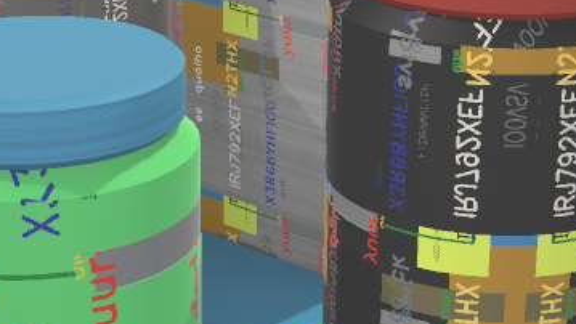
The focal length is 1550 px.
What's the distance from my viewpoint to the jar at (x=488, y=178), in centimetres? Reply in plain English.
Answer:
About 35 centimetres.
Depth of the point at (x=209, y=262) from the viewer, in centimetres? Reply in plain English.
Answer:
Looks like 51 centimetres.
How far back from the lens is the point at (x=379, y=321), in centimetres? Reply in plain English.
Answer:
It's 38 centimetres away.
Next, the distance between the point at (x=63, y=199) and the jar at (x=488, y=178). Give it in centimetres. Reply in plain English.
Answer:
Just about 10 centimetres.
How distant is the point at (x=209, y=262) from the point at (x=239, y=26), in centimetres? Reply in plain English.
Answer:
roughly 8 centimetres
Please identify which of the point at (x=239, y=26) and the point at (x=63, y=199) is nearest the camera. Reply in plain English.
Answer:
the point at (x=63, y=199)
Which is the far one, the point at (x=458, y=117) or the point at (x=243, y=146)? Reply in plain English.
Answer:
The point at (x=243, y=146) is the farther one.
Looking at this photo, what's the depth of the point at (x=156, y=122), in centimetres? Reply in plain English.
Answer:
Depth: 33 centimetres.
